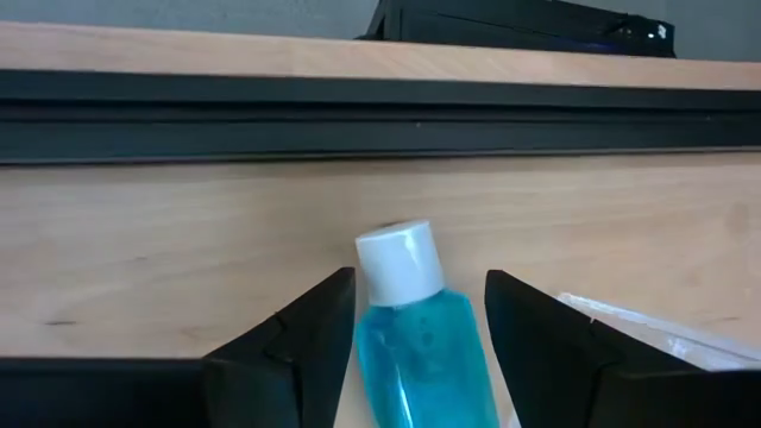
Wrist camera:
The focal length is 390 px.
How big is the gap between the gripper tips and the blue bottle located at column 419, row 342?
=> 1.6 cm
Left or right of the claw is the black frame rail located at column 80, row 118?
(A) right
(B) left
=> B
